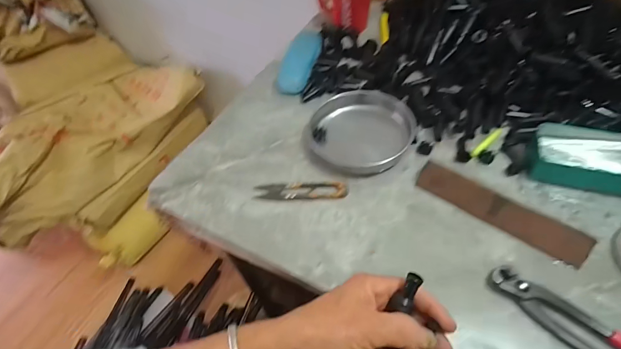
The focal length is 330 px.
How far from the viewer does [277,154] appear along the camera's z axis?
1.544ft

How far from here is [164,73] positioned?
4.217 feet

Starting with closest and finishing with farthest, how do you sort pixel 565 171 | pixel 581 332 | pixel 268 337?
pixel 268 337 → pixel 581 332 → pixel 565 171

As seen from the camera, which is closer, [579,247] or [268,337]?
[268,337]

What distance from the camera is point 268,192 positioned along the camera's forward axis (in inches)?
16.80

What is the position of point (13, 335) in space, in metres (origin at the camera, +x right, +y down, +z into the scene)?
(-1.102, 0.600, 1.229)

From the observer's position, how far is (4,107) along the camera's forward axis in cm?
158.5

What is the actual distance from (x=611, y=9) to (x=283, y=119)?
21.18 inches

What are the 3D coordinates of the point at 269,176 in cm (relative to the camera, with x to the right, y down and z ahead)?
(-5.5, 0.2, 44.6)

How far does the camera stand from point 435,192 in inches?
15.96

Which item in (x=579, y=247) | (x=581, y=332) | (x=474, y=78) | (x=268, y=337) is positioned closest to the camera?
(x=268, y=337)

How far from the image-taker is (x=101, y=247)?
1.165 metres

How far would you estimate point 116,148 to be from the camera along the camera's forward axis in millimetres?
1091

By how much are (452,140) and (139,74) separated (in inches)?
48.32

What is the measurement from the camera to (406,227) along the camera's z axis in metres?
0.380

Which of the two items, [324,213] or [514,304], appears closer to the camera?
[514,304]

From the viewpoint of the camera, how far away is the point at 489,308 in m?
0.322

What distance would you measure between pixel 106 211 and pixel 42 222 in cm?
16.8

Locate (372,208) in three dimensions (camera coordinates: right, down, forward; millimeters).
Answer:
(74, 41, 398)

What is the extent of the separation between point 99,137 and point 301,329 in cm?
108.5

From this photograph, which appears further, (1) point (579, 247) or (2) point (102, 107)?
(2) point (102, 107)

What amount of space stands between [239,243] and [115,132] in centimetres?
94.1

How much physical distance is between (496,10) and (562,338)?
49.7 centimetres
